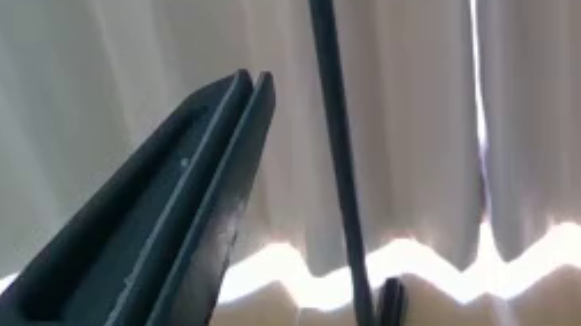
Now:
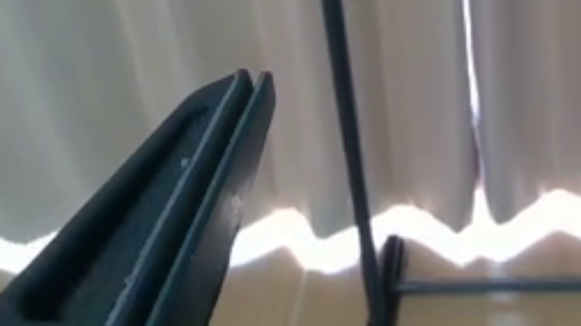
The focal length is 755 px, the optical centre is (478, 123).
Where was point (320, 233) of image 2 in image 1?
[315, 269]
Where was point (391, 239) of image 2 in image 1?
[389, 283]
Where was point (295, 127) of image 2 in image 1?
[288, 153]
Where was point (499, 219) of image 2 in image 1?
[506, 255]
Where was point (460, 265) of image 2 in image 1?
[464, 302]
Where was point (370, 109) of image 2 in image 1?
[369, 139]
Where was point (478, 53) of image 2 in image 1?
[486, 82]
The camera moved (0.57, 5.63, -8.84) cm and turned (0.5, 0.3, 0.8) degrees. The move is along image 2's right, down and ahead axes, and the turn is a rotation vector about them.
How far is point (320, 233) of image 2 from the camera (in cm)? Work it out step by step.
Same point in image 1: (315, 269)
Lens distortion: small
With the camera's turn undone = (315, 269) rotated by (-0.5, -0.3, -0.8) degrees = (313, 278)
Parallax in y = 278 - 233 = 45 px
Pixels from centre = 278 - 123 = 155 px
Depth = (focal length × move down - pixels from centre × move ahead) / parallax = (755 × 5.63 - 155 × (-8.84)) / 45 = (4250.65 - (-1370.2)) / 45 = 5620.85 / 45 = 124.9 cm
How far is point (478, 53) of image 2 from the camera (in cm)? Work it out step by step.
Same point in image 1: (486, 82)
Lens distortion: small
With the camera's turn undone = (486, 82) rotated by (-0.5, -0.3, -0.8) degrees = (482, 89)
Parallax in y = 89 - 53 = 36 px
Pixels from centre = 89 - 123 = -34 px
Depth = (focal length × move down - pixels from centre × move ahead) / parallax = (755 × 5.63 - (-34) × (-8.84)) / 36 = (4250.65 - 300.56) / 36 = 3950.09 / 36 = 109.7 cm
